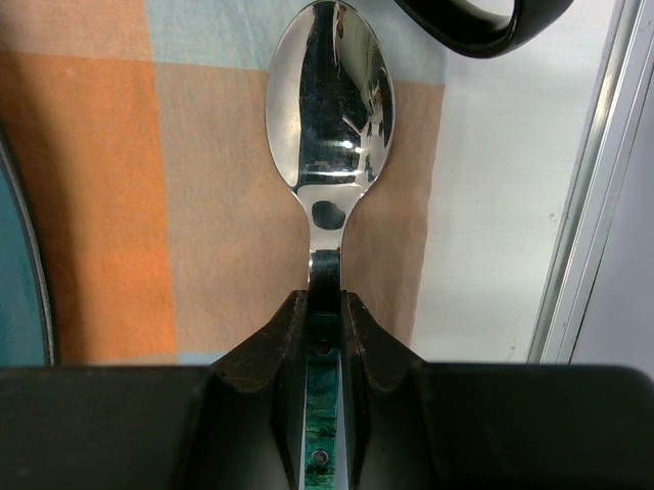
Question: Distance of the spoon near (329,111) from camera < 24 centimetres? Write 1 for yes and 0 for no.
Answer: 1

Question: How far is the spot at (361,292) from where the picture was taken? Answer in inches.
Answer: 6.3 inches

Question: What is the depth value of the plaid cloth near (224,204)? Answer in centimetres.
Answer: 14.0 centimetres

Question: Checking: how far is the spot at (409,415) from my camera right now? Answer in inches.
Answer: 1.5 inches

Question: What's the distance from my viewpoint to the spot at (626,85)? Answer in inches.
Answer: 6.4 inches

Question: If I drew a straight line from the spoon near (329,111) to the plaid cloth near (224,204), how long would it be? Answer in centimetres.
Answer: 4.9 centimetres

